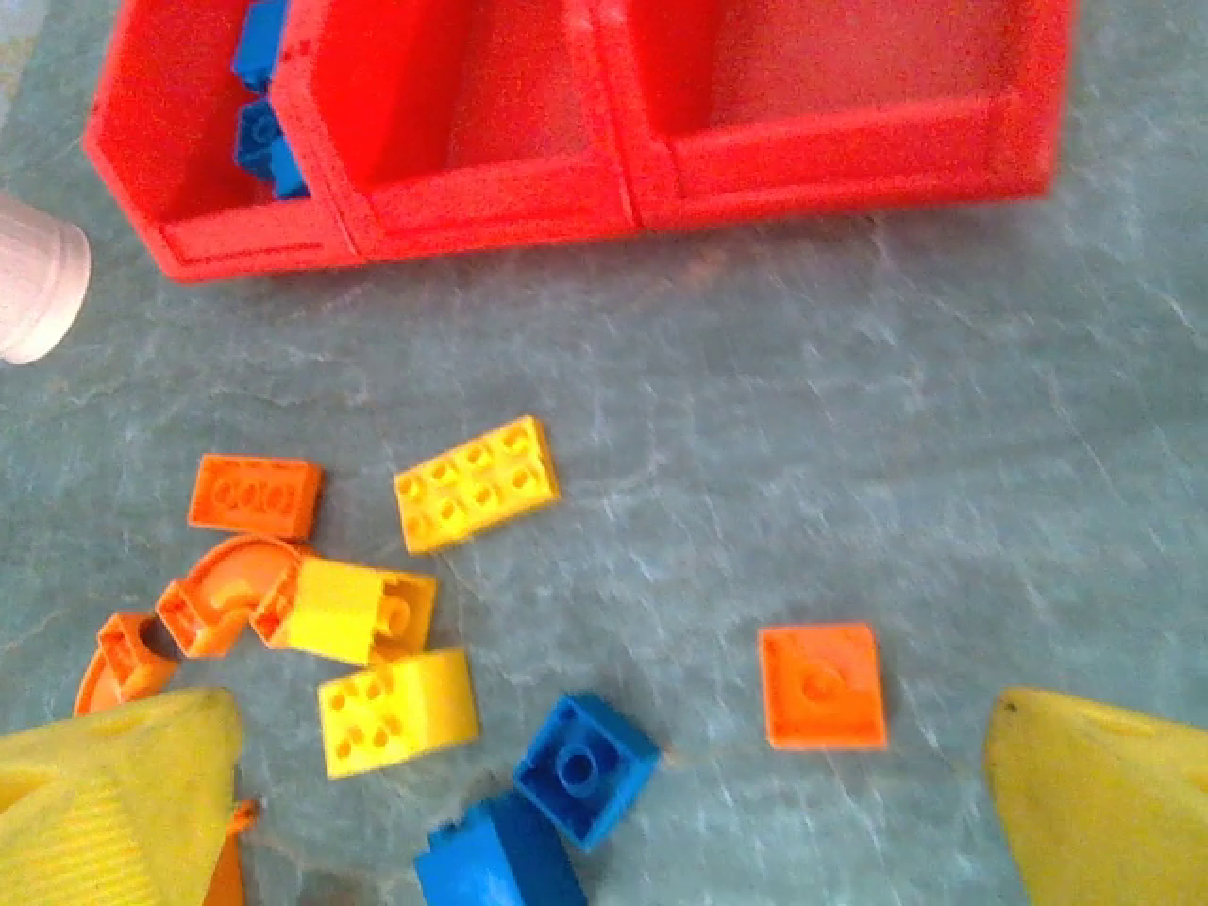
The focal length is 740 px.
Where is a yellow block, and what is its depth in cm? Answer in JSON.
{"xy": [397, 712], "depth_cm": 25.3}
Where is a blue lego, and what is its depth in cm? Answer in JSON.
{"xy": [589, 763], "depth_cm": 22.8}
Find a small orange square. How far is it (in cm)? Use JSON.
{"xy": [823, 703], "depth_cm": 20.7}
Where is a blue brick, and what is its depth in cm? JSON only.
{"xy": [253, 65], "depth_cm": 34.8}
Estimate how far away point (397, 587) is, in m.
0.270
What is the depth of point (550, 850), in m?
0.230
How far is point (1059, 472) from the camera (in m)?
0.207
